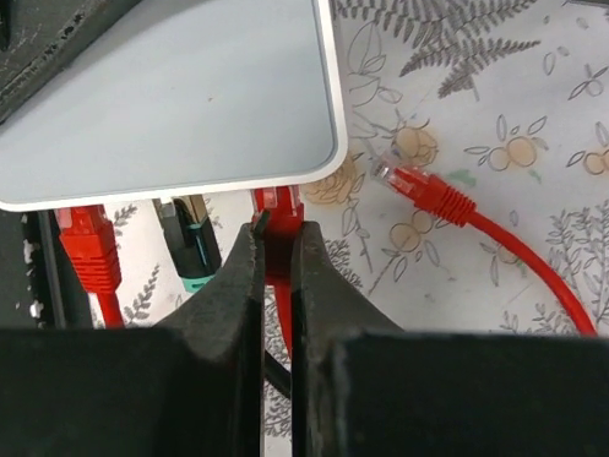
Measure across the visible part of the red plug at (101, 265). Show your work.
True span ≈ 1.2 cm
Opposite edges: (75, 270), (118, 263)
Span in pixels = √((118 − 75)² + (270 − 263)²) = 44 px
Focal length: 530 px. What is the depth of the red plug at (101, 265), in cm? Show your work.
Distance from the camera = focal length × true span ÷ span in pixels = 530 × 1.2 ÷ 44 = 14.5 cm
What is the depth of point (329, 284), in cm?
9.7
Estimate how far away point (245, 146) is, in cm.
12.1
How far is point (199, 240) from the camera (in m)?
0.144
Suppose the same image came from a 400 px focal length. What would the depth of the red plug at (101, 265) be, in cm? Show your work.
Distance from the camera = focal length × true span ÷ span in pixels = 400 × 1.2 ÷ 44 = 10.9 cm
